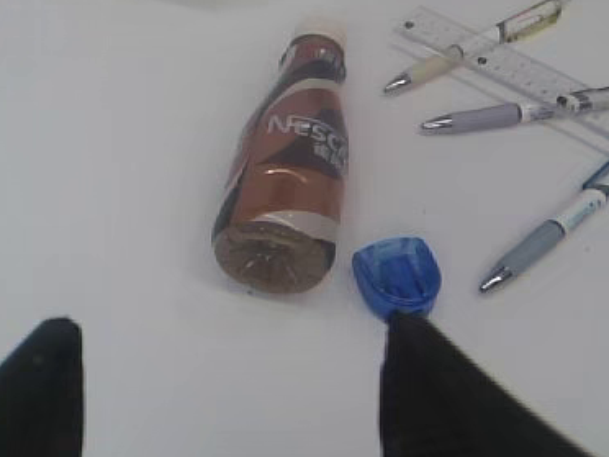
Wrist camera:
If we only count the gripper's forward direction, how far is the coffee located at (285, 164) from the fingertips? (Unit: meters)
0.248 m.

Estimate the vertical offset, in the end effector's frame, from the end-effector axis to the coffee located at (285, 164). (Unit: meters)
Down: 0.062 m.

